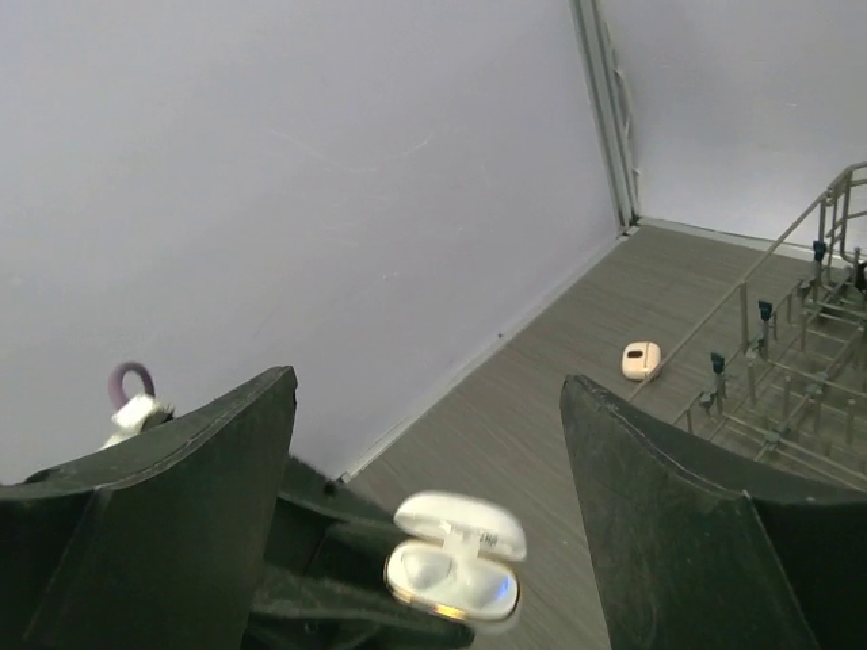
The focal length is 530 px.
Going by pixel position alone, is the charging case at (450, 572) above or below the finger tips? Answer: Below.
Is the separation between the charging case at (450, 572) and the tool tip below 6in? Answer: Yes.
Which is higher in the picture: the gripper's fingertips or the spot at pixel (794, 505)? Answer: The gripper's fingertips.
